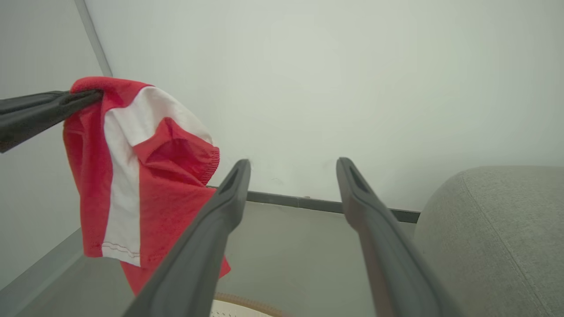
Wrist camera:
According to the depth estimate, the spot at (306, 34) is 525 mm from the camera.
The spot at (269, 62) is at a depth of 586 mm.
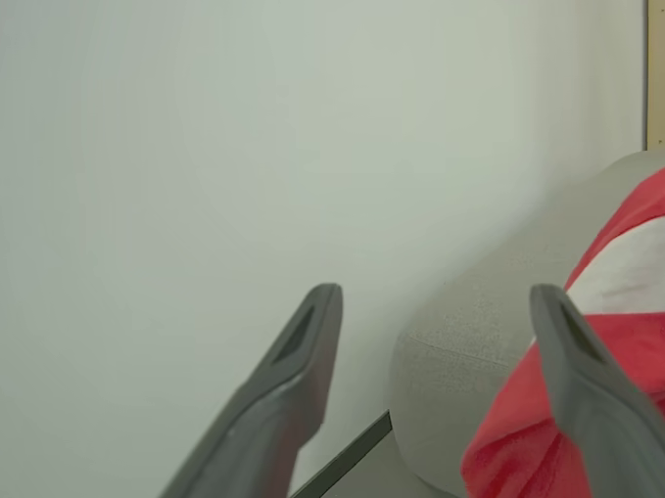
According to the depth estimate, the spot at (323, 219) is 826 mm from the camera.
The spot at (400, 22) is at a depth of 869 mm.
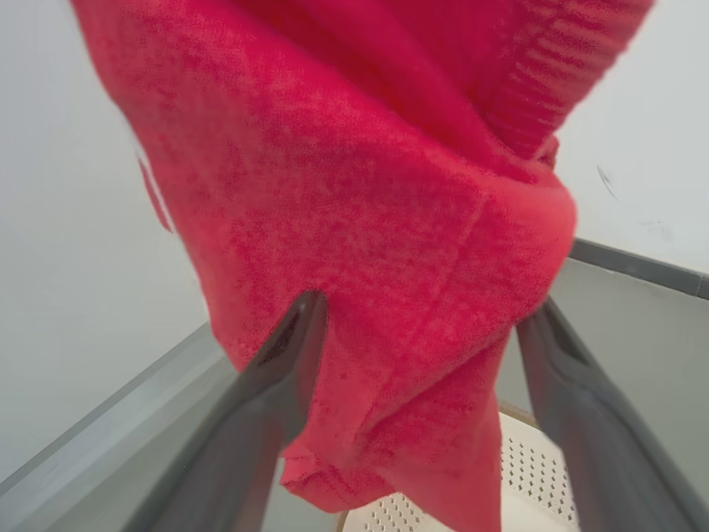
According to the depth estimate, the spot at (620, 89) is 642 mm from the camera.
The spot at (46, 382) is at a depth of 661 mm.
